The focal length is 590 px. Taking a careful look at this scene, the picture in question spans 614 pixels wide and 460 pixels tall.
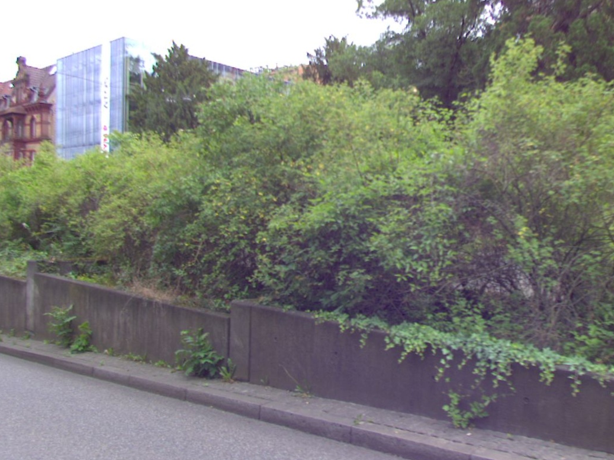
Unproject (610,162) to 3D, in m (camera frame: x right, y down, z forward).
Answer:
(2.67, -0.58, 4.96)

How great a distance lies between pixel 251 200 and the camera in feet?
24.8

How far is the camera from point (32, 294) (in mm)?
11301

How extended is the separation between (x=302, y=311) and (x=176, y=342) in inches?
89.7

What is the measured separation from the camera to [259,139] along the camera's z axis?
7.71 metres

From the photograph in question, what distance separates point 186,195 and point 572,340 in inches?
209

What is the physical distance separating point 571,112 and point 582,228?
1.26 meters

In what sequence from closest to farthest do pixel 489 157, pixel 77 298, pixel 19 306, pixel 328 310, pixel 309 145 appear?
pixel 489 157, pixel 328 310, pixel 309 145, pixel 77 298, pixel 19 306

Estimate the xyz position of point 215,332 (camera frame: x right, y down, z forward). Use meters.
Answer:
(-1.05, 1.17, 7.00)

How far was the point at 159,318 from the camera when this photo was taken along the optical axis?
797 cm

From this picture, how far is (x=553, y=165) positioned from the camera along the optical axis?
5.60 m

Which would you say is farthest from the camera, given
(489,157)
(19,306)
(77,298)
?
(19,306)

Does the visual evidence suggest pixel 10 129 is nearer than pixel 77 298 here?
No

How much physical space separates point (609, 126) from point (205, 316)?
196 inches

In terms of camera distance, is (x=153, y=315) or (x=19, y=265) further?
(x=19, y=265)

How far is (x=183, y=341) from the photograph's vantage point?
750cm

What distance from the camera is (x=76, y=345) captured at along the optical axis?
9595 millimetres

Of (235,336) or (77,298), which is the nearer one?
(235,336)

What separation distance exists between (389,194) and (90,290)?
211 inches

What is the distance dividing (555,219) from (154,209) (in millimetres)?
6430

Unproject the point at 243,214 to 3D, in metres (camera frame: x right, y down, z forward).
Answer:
(-0.76, -0.18, 7.44)

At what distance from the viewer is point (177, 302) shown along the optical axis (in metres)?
7.84

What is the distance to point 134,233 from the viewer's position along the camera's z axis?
31.4ft
